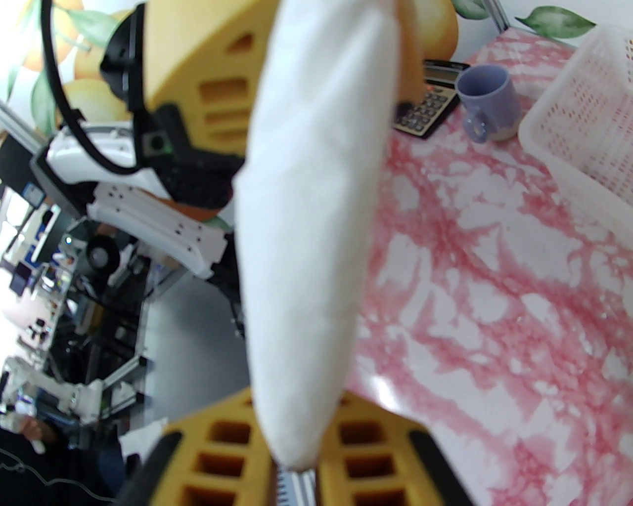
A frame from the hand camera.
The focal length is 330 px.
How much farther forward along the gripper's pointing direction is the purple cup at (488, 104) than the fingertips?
Close to 0.335 meters.
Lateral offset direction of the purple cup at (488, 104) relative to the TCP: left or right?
Easy: right.
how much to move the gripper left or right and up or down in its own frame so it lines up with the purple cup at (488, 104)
Move the gripper 0.251 meters to the right and 0.082 meters up.
